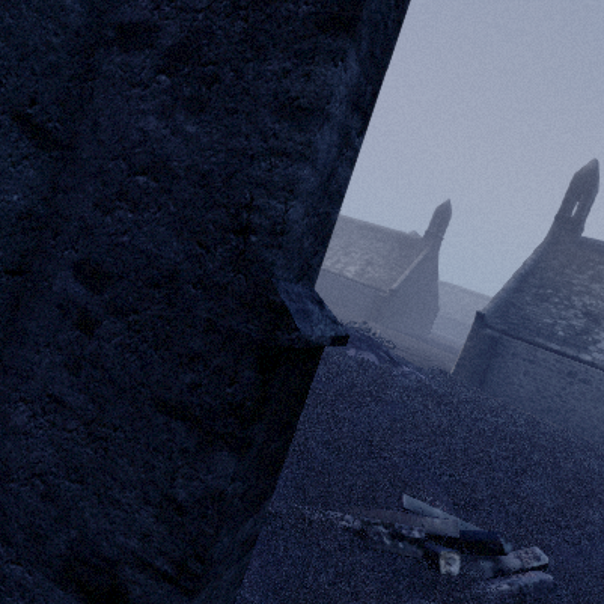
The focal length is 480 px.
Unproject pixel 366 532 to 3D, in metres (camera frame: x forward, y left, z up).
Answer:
(4.32, -0.57, -2.07)

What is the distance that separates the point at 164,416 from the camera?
1887mm

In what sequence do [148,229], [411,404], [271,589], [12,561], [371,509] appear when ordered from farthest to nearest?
1. [411,404]
2. [371,509]
3. [271,589]
4. [12,561]
5. [148,229]

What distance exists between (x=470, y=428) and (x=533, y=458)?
137 cm

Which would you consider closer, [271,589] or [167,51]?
[167,51]

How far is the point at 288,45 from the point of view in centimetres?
177

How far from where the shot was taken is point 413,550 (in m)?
4.22

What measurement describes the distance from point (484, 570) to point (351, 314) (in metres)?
38.3

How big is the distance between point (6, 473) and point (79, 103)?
1.65 metres

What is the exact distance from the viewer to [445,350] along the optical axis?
135ft

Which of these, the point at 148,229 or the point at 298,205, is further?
the point at 148,229

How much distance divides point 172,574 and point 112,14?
228 cm

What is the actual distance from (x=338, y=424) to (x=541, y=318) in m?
18.2

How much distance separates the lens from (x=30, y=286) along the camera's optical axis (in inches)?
82.0

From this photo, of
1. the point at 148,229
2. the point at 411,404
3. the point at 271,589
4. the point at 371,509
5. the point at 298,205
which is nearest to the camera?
the point at 298,205

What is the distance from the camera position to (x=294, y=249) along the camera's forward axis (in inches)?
75.2

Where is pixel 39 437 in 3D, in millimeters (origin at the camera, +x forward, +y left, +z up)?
(2051, 1147, -592)

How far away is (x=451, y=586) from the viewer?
157 inches

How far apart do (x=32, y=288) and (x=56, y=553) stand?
115 cm

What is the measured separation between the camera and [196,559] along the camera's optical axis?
6.02 ft

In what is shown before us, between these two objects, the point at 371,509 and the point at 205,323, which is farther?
the point at 371,509

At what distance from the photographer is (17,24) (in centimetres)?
175

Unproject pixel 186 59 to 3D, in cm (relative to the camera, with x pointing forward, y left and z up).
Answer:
(187, 46, 95)
